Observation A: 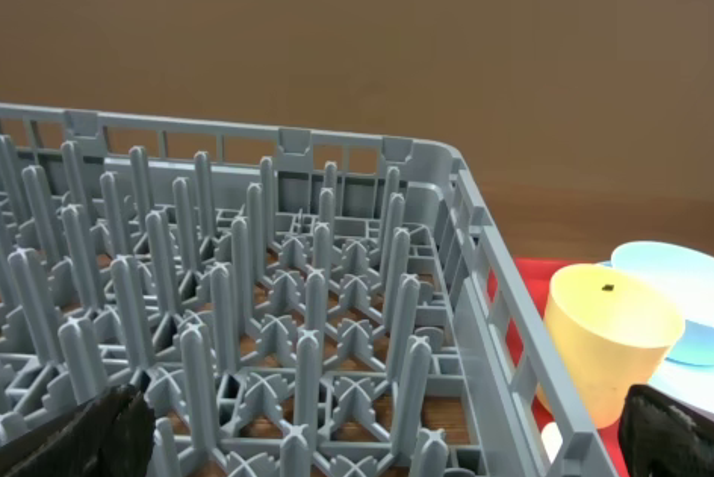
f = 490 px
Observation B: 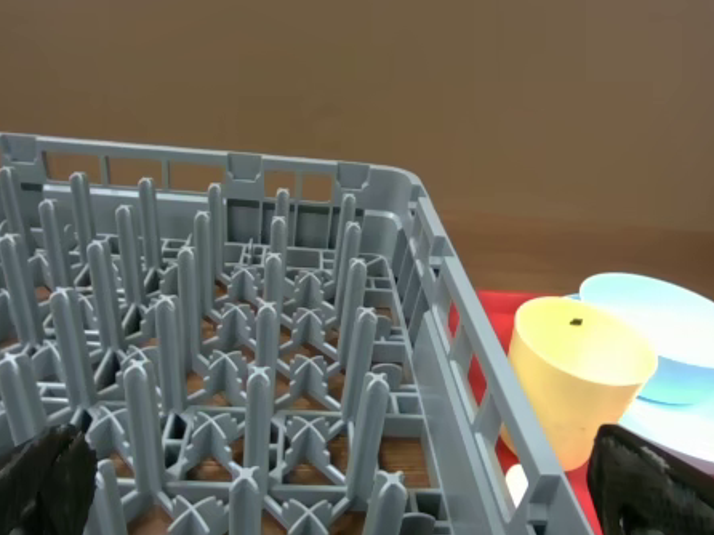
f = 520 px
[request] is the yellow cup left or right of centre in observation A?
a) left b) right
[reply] b
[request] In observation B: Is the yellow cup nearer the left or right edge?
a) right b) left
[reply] a
